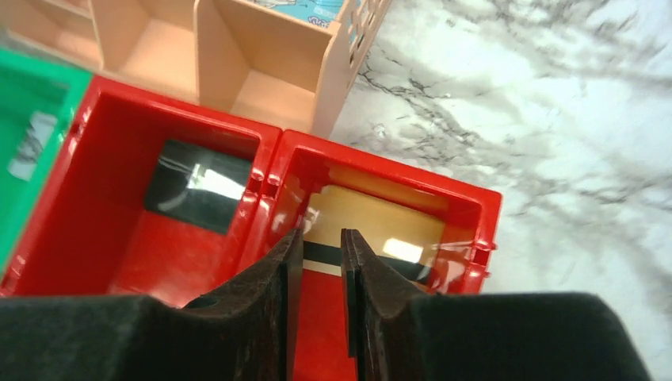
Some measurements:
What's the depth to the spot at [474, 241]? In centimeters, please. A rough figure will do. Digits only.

17

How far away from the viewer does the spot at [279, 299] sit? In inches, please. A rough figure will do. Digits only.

3

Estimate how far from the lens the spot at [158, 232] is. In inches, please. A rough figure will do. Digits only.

10

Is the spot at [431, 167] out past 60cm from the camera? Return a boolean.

False

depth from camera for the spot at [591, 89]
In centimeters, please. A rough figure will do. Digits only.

26

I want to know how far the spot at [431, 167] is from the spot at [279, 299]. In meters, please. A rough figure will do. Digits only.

0.20

